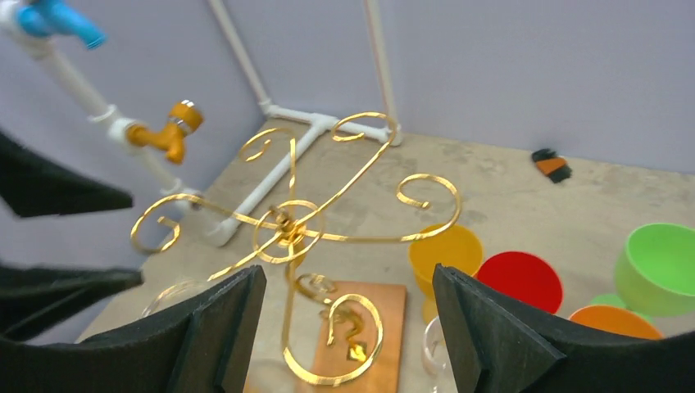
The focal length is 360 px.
I need to know if the yellow tap near 176,123 is closer than 100 centimeters to the camera. (yes/no) yes
Straight-line distance, pixel 488,106 to the yellow tap near 176,123 (cm)? Digits only. 52.4
depth of pixel 397,88
Use cm. Digits only. 72.0
Which is farther away in this picture, pixel 551,155 or pixel 577,57? pixel 551,155
Given pixel 489,142 and pixel 78,159, return the one closer to the camera. pixel 78,159
Estimate how far from the lens pixel 488,106 is. Use cm. Digits only. 65.8
